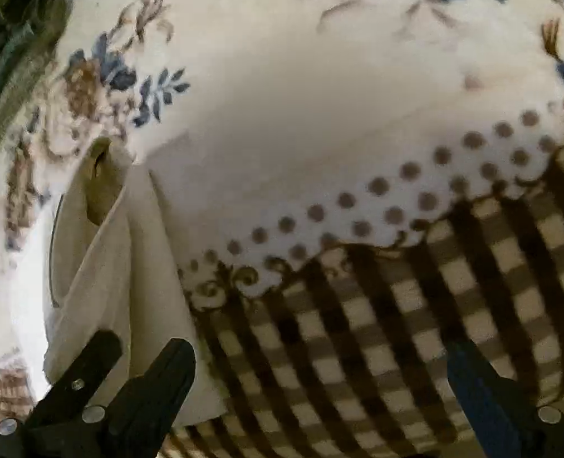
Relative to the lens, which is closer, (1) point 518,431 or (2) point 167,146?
(1) point 518,431

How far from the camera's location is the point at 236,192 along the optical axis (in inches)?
7.79

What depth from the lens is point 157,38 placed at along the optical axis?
25.8cm

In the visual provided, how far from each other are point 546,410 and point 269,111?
195 millimetres

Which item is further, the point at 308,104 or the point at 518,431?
the point at 308,104

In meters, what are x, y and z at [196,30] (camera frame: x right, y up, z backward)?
(-0.073, 0.159, -0.236)

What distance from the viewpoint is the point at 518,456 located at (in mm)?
48

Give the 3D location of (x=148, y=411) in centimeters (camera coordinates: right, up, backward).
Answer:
(-3.6, -4.6, -7.5)

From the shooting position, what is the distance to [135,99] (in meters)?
0.259

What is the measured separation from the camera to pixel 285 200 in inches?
7.21

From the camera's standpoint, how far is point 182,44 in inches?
9.46

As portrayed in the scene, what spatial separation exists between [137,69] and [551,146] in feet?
1.030

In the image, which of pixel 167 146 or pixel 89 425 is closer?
pixel 89 425

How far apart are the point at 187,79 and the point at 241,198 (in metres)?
0.112

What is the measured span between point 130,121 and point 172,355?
0.741 feet

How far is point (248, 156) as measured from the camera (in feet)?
0.653

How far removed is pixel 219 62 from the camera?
21.9 cm

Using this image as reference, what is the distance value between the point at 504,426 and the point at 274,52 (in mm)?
221

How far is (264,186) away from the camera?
19.0cm

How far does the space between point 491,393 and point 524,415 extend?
12 mm

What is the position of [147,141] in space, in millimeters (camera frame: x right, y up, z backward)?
(-105, 68, -243)
